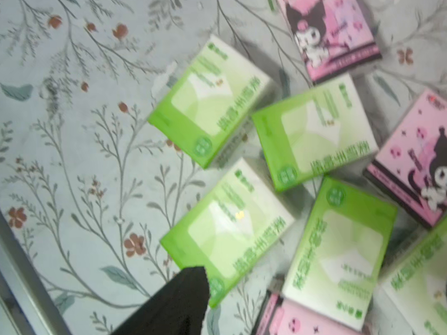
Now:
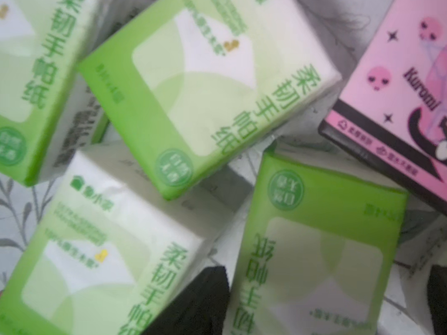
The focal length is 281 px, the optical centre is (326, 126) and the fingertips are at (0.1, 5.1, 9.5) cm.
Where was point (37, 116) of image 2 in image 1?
[221, 134]
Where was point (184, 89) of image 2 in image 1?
[302, 138]
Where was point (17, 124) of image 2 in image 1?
[210, 136]
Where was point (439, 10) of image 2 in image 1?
[426, 125]
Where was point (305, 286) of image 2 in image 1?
[340, 250]
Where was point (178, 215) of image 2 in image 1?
[282, 202]
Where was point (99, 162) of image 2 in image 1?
[250, 165]
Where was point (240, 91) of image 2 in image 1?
[329, 145]
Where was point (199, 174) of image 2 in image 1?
[298, 181]
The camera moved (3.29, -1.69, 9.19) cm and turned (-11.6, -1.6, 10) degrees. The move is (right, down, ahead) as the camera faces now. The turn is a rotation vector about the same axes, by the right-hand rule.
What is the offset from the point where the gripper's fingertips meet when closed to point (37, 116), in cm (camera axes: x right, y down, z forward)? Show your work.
Match in image 1: (221, 134)
Lens distortion: small
Corrected for the turn = (221, 134) rotated by (11.6, 1.6, -10) degrees = (227, 95)
Disparity in x = 227 - 37 = 190 px
Pixels from centre = 227 - 326 = -99 px
Depth = (focal length * move right - pixels from centre * move ahead) / disparity = (281 * 3.29 - (-99) * 9.19) / 190 = (924.49 - (-909.81)) / 190 = 1834.3 / 190 = 9.7 cm
Right of the camera = (x - centre x) * depth / focal length = (37 - 326) * 9.7 / 281 = -10.0 cm
Down from the camera = (y - centre y) * depth / focal length = (116 - 126) * 9.7 / 281 = -0.3 cm
From the fingertips = (right, down, depth) - fingertips = (-10.0, -0.3, 9.7) - (0.1, 5.1, 9.5) = (-10.1, -5.4, 0.2) cm
Between the fingers? no
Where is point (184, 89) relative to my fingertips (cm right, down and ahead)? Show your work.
Match in image 1: (302, 138)
Lens distortion: small
Corrected for the turn = (302, 138) rotated by (11.6, 1.6, -10) degrees = (307, 84)
Disparity in x = 307 - 184 = 123 px
Pixels from centre = 307 - 326 = -19 px
Depth = (focal length * move right - pixels from centre * move ahead) / disparity = (281 * 3.29 - (-19) * 9.19) / 123 = (924.49 - (-174.61)) / 123 = 1099.1 / 123 = 8.9 cm
Right of the camera = (x - centre x) * depth / focal length = (184 - 326) * 8.9 / 281 = -4.5 cm
Down from the camera = (y - centre y) * depth / focal length = (89 - 126) * 8.9 / 281 = -1.2 cm
From the fingertips = (right, down, depth) - fingertips = (-4.5, -1.2, 8.9) - (0.1, 5.1, 9.5) = (-4.6, -6.3, -0.6) cm
Between the fingers? no
